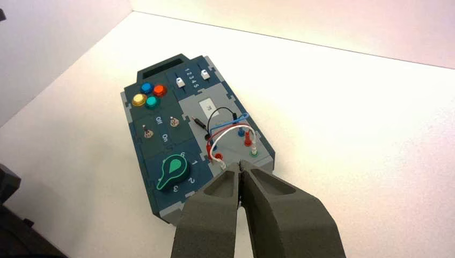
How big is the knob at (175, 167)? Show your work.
Physical size ≈ 5.1 cm
Edges: (159, 177), (188, 161)
Size in pixels = √((188 - 159)² + (177 - 161)²) = 33 px
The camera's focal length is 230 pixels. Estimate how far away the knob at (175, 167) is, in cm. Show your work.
Distance = focal length · physical size / size in pixels = 230 · 5.1 / 33 = 35.5 cm
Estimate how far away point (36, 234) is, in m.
0.452
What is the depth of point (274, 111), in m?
0.516
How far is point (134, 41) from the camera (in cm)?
75.1
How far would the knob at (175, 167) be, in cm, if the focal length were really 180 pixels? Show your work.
Distance = focal length · physical size / size in pixels = 180 · 5.1 / 33 = 27.8 cm
